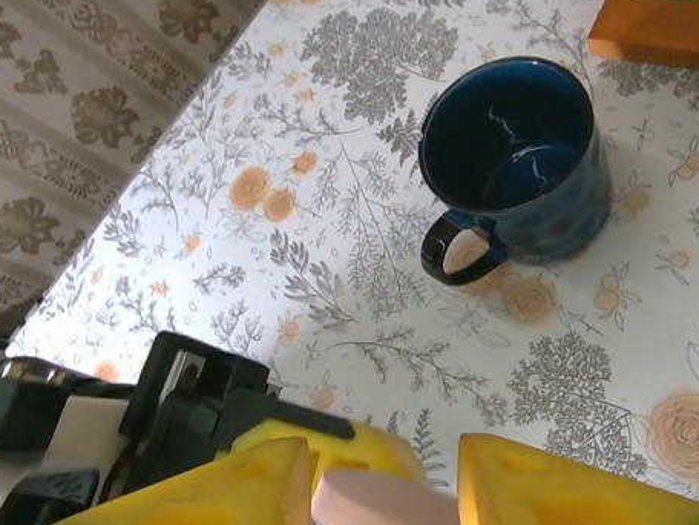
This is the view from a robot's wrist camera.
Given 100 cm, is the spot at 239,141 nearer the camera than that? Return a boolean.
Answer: true
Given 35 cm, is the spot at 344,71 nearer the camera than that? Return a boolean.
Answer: false
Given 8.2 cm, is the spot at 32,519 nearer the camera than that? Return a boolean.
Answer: false
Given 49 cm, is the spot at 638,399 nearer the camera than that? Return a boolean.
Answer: true
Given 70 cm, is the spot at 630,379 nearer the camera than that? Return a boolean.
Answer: true
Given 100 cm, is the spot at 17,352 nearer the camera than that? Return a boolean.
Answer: true
